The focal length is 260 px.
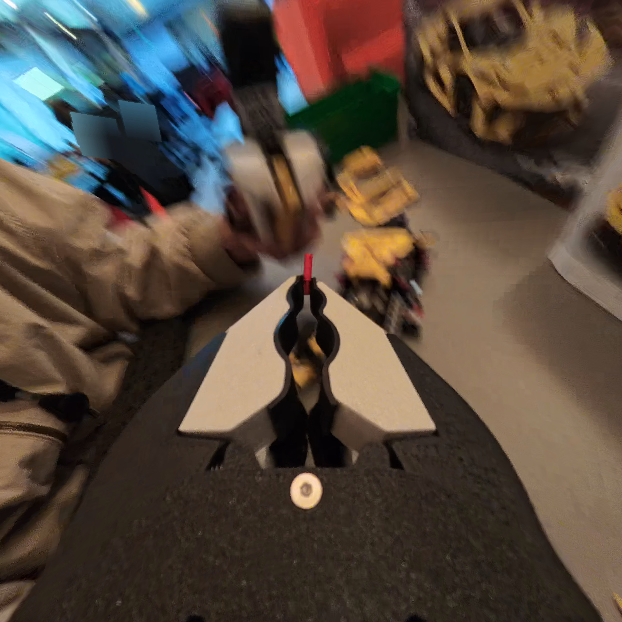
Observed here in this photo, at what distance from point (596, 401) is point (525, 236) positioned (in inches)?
7.29

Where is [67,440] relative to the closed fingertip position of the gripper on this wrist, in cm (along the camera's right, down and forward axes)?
(-29.4, 17.2, 16.4)

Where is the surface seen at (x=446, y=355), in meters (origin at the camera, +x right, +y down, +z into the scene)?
(0.127, 0.042, 0.245)

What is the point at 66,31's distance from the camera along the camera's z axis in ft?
12.488

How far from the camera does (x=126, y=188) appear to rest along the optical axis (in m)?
2.951

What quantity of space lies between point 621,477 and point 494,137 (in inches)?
15.58

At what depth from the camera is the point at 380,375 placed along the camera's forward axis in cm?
7.9

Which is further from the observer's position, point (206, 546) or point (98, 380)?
point (98, 380)

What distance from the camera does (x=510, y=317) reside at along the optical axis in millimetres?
246

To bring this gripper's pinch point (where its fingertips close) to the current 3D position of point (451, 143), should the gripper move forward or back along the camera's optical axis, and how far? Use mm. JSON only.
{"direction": "forward", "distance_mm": 283}

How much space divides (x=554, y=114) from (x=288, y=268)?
1.163ft

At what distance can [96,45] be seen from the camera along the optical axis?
396.5 cm

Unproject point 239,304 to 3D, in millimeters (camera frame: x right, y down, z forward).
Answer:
(-109, -11, 399)

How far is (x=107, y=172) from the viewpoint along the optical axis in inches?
106.56

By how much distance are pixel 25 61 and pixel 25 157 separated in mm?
1959

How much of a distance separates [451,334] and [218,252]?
29.2cm

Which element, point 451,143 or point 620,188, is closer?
point 620,188

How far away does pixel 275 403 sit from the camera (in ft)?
0.230

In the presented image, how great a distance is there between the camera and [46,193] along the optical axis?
335mm

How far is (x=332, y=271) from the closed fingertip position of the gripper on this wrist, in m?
0.224

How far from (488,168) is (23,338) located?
24.87 inches

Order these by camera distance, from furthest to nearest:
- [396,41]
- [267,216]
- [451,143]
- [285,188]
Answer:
[396,41] → [451,143] → [267,216] → [285,188]

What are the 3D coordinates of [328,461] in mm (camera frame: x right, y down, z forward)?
(15, 130, 225)

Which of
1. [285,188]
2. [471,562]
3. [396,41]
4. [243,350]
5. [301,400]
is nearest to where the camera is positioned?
[471,562]

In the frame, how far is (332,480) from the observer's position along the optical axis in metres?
0.051

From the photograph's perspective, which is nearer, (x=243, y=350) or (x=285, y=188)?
(x=243, y=350)

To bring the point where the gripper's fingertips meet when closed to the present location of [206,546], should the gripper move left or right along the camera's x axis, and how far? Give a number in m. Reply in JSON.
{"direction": "left", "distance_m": 0.016}
